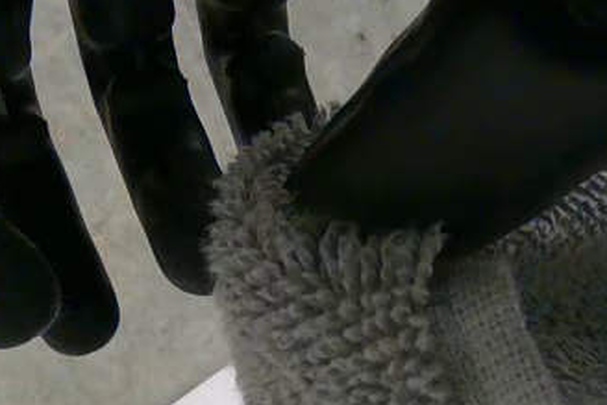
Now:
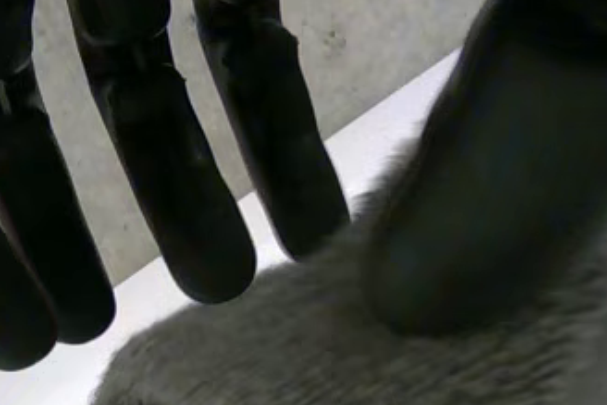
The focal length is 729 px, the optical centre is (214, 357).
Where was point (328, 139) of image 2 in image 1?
hidden
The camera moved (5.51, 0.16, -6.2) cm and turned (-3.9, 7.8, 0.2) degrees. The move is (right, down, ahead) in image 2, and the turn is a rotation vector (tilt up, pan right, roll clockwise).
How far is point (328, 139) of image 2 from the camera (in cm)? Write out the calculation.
Match in image 1: hidden, so can't triangulate
Depth by eye: about 67.9 cm
